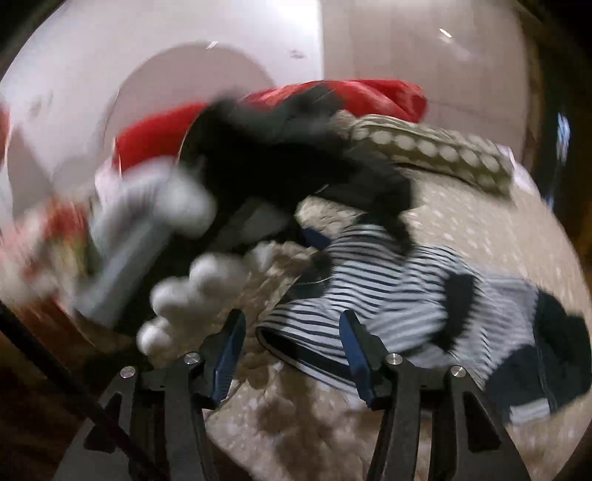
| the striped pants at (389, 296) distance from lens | 16.7 cm |
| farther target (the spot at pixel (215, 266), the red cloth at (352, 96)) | The red cloth at (352, 96) |
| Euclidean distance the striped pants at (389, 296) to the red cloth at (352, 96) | 80.2 cm |
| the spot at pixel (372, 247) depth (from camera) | 19.4 cm |
